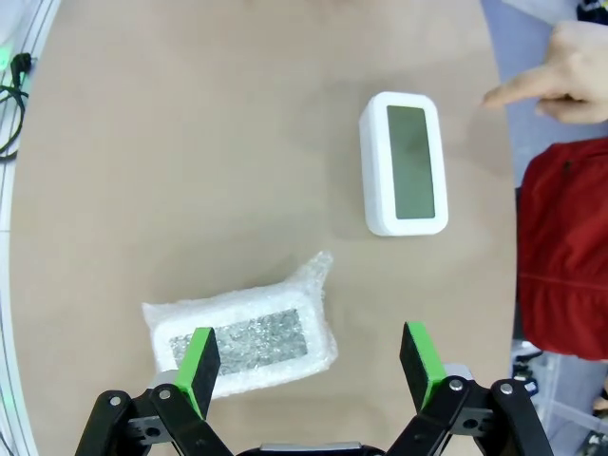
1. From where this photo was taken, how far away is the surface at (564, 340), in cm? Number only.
44.2
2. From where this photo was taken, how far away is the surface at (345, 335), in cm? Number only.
33.6
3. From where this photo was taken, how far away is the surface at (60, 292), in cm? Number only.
29.3
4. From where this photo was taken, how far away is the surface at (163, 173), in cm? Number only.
31.6
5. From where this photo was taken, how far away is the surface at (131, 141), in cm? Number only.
31.2
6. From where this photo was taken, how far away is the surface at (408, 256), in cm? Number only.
35.0
